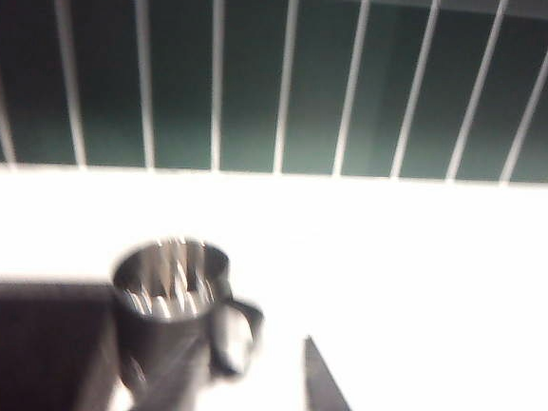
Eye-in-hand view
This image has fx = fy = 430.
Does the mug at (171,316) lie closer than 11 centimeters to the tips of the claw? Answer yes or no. no
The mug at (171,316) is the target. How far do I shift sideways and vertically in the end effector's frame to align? 7.4 centimeters to the left and 14.0 centimeters down
